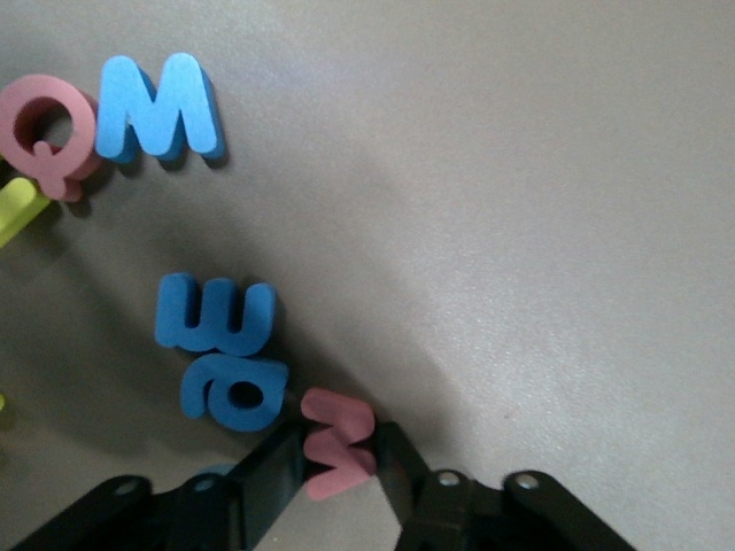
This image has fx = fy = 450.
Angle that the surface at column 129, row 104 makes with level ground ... 1°
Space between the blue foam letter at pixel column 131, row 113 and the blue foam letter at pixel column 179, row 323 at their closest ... 4 centimeters
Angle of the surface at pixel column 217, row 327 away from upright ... 89°
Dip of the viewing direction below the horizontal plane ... 88°
